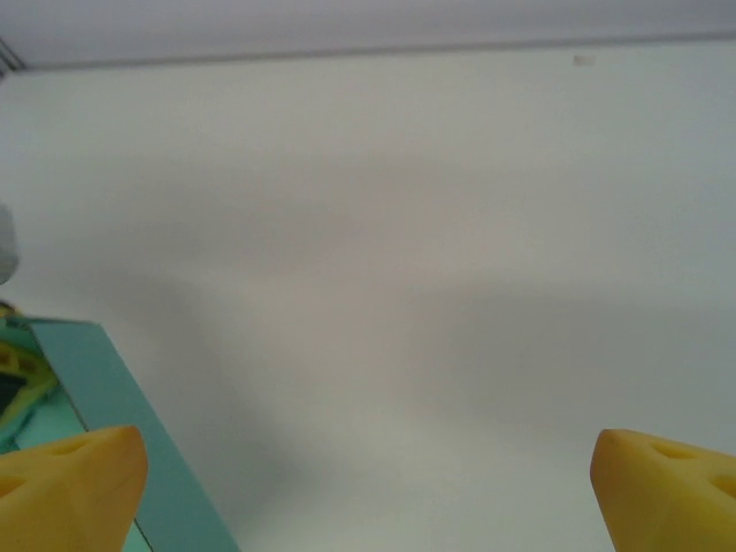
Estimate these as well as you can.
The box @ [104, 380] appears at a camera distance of 0.222 m.
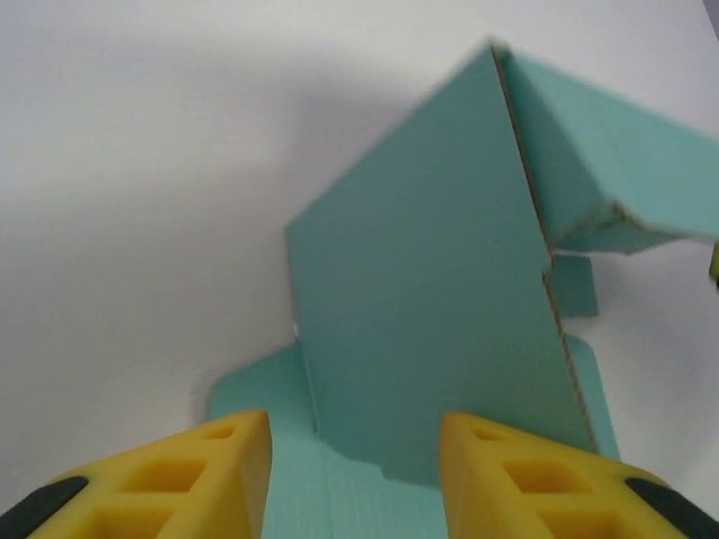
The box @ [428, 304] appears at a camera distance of 0.101 m.
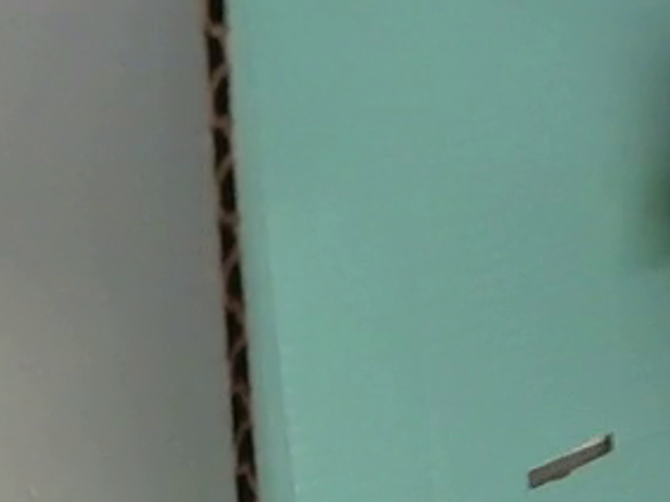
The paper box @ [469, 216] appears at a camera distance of 0.219 m.
